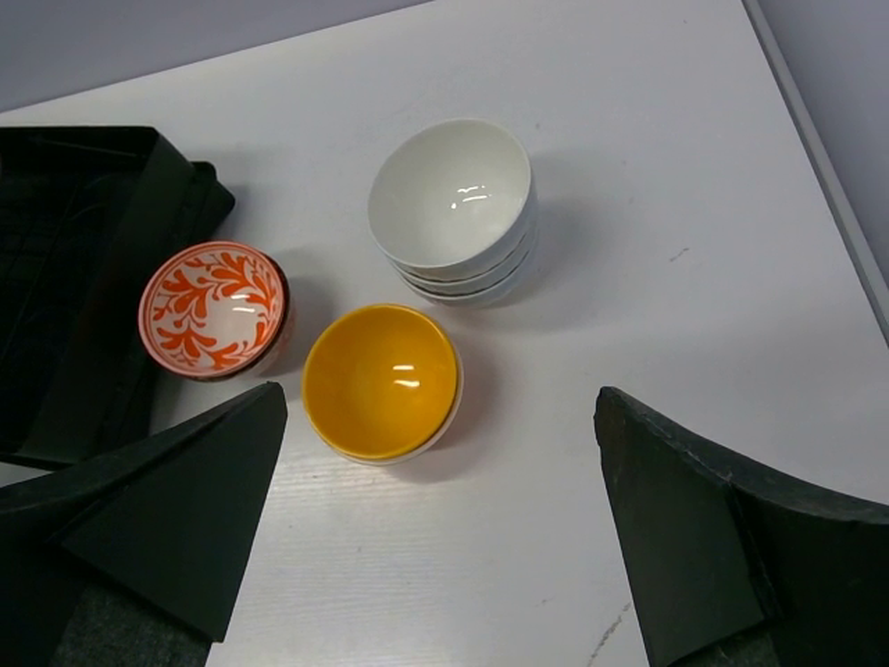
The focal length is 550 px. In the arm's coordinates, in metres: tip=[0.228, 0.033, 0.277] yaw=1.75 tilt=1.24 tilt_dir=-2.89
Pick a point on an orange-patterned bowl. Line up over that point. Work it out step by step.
Orange-patterned bowl: at (214, 309)
Going straight down, the gripper lands at: (530, 485)
Offset right in the picture ~ -0.260 m
Offset up in the picture ~ 0.147 m
Picture right, in the arm's axes = (cos(yaw), sin(yaw)) = (cos(1.75), sin(1.75)) = (-0.178, 0.984)
Picture up, in the arm's axes = (-sin(yaw), cos(yaw)) = (-0.984, -0.178)
Move = offset right * picture right + offset up * picture up = -0.260 * (-0.178, 0.984) + 0.147 * (-0.984, -0.178) = (-0.098, -0.282) m
Goal = tip + move = (0.228, 0.033) + (-0.098, -0.282) = (0.130, -0.249) m
Distance to move = sqrt((-0.098)**2 + (-0.282)**2) = 0.299 m
Lined up before the move (within 0.02 m)? 0.299 >= 0.02, so no
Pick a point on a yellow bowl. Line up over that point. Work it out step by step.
Yellow bowl: at (381, 374)
Going straight down, the gripper lands at: (530, 485)
Offset right in the picture ~ -0.106 m
Offset up in the picture ~ 0.081 m
Picture right, in the arm's axes = (cos(yaw), sin(yaw)) = (cos(1.75), sin(1.75)) = (-0.178, 0.984)
Picture up, in the arm's axes = (-sin(yaw), cos(yaw)) = (-0.984, -0.178)
Move = offset right * picture right + offset up * picture up = -0.106 * (-0.178, 0.984) + 0.081 * (-0.984, -0.178) = (-0.061, -0.119) m
Goal = tip + move = (0.228, 0.033) + (-0.061, -0.119) = (0.167, -0.086) m
Distance to move = sqrt((-0.061)**2 + (-0.119)**2) = 0.134 m
Lined up before the move (within 0.02 m)? 0.134 >= 0.02, so no
